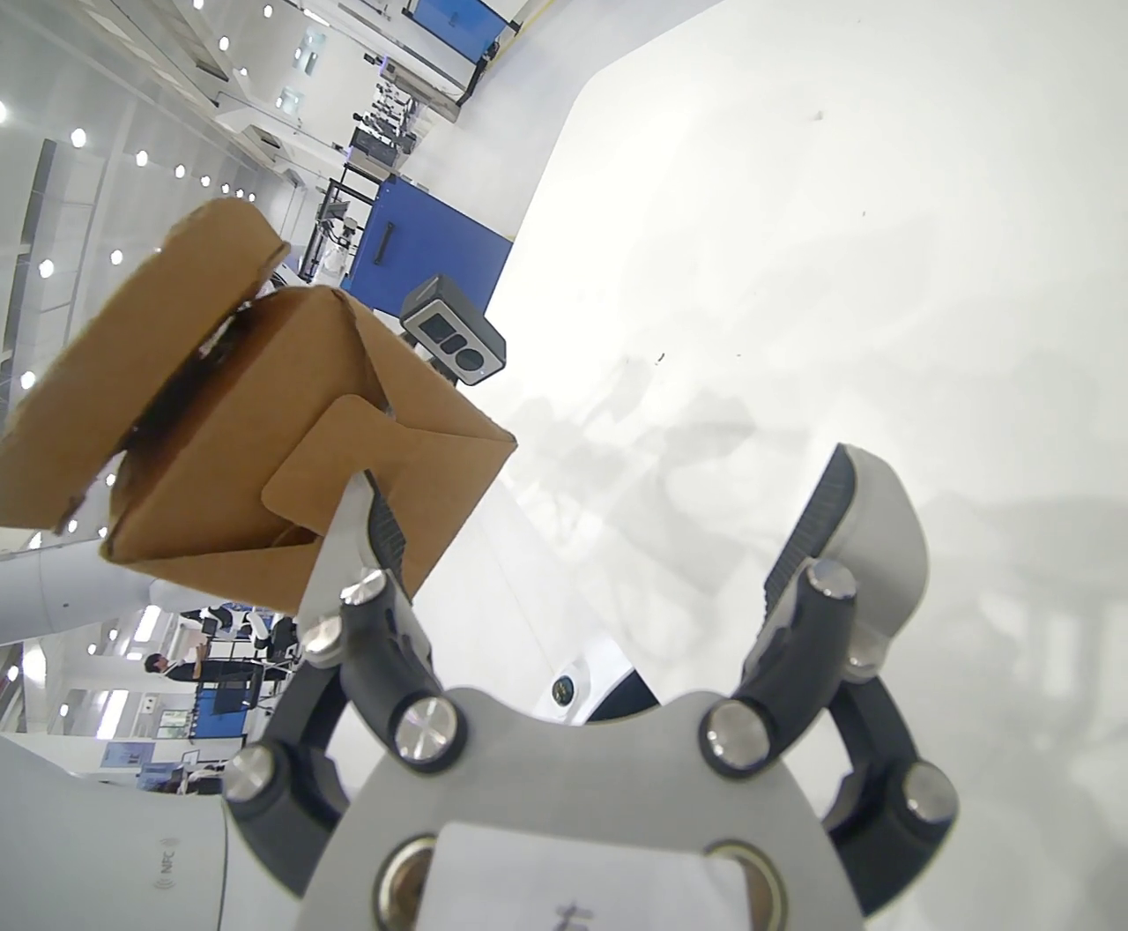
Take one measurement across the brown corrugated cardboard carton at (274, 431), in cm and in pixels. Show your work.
Real size ≈ 8.8 cm
Opposite edges: (149, 573), (375, 318)
Size in the image = √((375 - 149)² + (573 - 318)²) = 341 px
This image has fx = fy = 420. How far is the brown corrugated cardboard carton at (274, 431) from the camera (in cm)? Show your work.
Distance = focal length · real size / size in the image = 420 · 8.8 / 341 = 10.8 cm
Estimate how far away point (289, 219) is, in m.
4.975
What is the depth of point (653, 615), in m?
0.296
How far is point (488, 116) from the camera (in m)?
3.990
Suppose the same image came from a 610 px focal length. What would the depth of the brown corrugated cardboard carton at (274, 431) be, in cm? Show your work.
Distance = focal length · real size / size in the image = 610 · 8.8 / 341 = 15.7 cm
